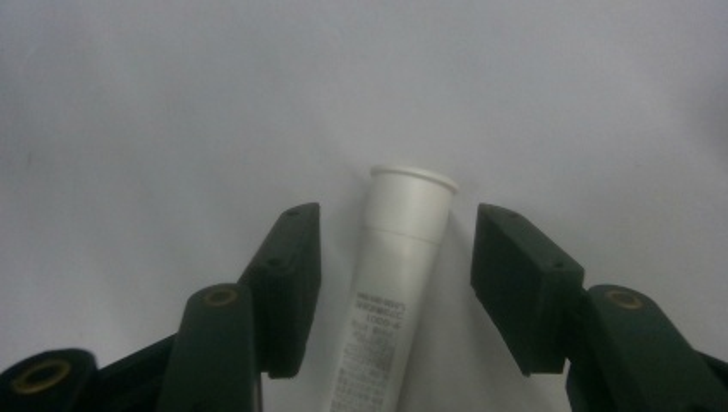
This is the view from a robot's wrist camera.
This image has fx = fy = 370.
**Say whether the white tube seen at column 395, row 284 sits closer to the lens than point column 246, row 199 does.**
yes

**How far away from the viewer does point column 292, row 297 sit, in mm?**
approximately 70 millimeters

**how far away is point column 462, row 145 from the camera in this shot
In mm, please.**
approximately 124 millimeters

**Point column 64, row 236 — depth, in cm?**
approximately 14.0 centimeters

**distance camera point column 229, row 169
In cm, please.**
approximately 13.5 centimeters

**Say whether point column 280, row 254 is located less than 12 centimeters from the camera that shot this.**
yes

